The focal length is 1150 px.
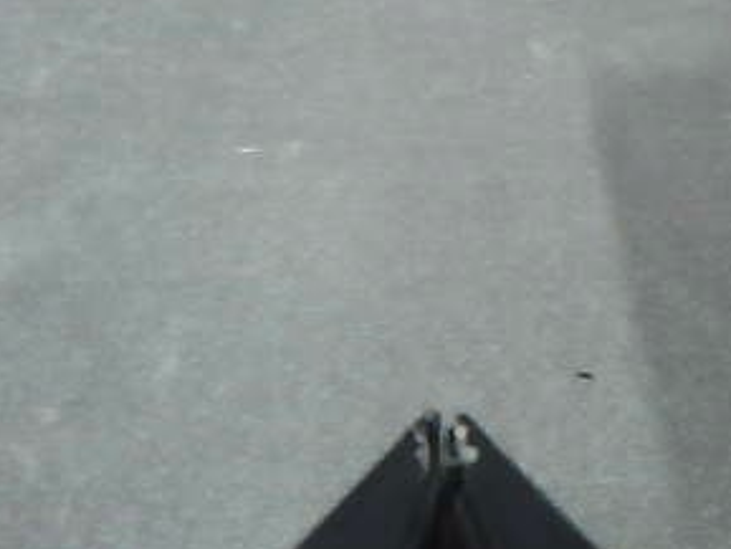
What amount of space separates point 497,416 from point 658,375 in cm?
4.4

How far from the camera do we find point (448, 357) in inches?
12.20

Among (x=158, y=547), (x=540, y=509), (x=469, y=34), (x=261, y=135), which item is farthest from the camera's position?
(x=469, y=34)

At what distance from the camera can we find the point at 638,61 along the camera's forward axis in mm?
433

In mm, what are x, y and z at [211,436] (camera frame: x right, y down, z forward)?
(-39, 41, 295)

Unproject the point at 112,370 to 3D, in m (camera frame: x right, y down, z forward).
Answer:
(-0.068, 0.026, 0.320)

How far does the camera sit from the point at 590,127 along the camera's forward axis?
39.7 centimetres

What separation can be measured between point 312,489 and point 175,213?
132mm

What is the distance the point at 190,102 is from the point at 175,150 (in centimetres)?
3.5

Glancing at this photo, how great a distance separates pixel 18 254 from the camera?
0.368 metres

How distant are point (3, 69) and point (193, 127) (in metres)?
0.103

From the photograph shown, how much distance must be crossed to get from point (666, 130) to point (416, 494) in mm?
308

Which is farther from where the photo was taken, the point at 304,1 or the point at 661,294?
the point at 304,1

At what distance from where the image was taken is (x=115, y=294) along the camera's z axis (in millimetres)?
347

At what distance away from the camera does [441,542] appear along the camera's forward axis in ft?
0.374

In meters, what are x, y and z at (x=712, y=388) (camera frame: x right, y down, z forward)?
(0.089, 0.029, 0.290)

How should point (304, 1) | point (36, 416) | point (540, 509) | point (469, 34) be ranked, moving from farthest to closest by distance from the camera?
point (304, 1) > point (469, 34) > point (36, 416) > point (540, 509)

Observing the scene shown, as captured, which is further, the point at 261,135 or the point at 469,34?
the point at 469,34

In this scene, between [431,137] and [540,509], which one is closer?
[540,509]

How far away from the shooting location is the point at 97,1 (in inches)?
20.57

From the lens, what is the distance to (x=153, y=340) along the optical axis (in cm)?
32.8

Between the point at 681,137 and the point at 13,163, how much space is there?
233 millimetres

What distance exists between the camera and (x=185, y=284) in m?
0.347
